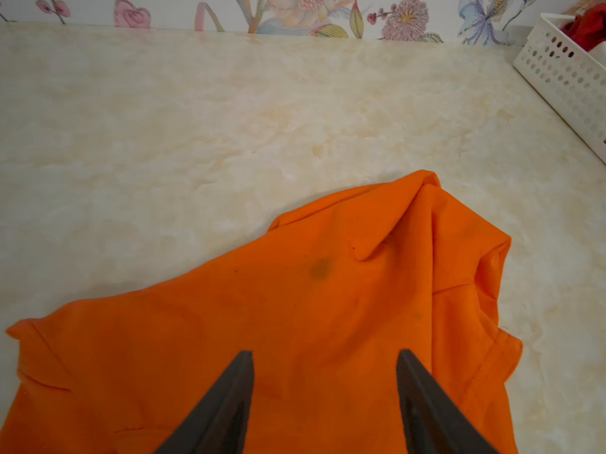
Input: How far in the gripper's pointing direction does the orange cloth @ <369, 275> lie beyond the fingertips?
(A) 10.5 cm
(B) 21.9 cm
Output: A
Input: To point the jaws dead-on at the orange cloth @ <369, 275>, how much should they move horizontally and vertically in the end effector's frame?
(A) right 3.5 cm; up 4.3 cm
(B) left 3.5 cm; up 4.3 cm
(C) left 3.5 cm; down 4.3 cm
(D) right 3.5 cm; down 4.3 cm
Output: D
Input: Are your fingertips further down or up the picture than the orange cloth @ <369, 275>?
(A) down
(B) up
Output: A
